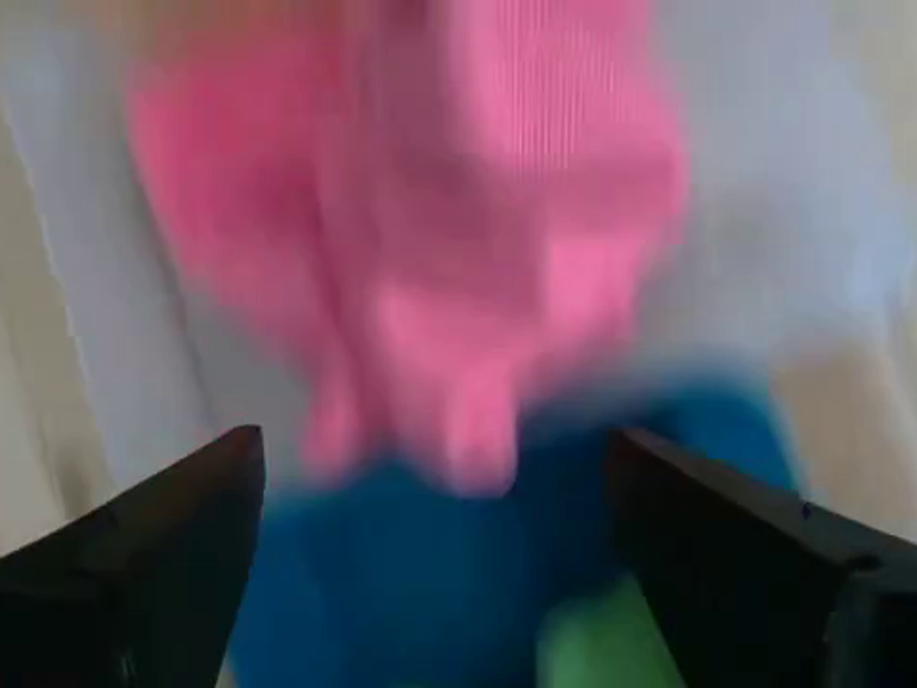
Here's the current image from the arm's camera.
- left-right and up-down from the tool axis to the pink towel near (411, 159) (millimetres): left: 0, up: 41
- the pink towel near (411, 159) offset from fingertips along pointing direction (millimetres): 121
